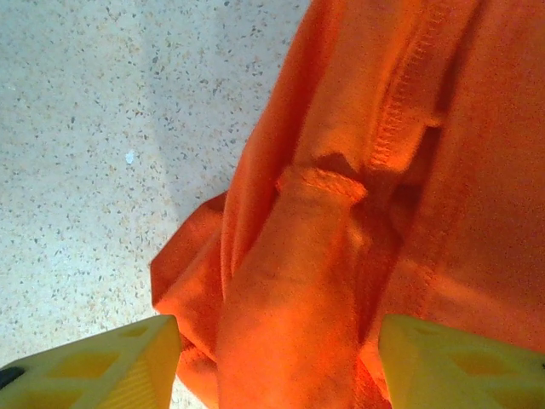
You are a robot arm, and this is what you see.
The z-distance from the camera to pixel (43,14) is 26.6 cm.
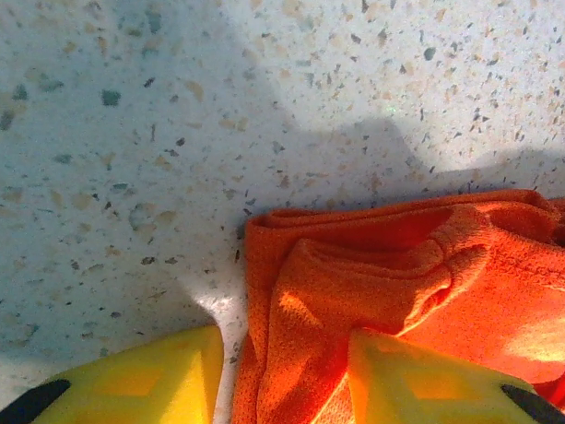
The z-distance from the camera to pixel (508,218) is 10.9 cm.
